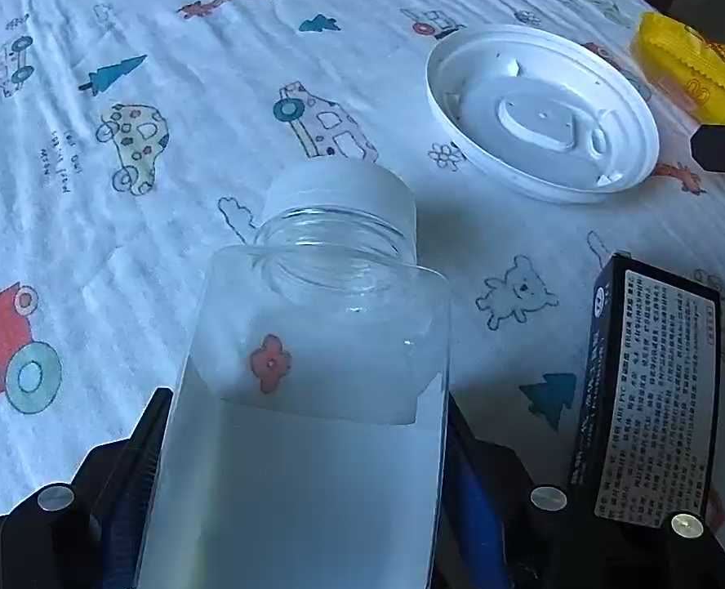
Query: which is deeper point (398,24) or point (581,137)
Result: point (398,24)
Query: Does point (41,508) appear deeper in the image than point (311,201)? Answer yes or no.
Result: no
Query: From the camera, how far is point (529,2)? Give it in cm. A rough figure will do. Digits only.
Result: 24
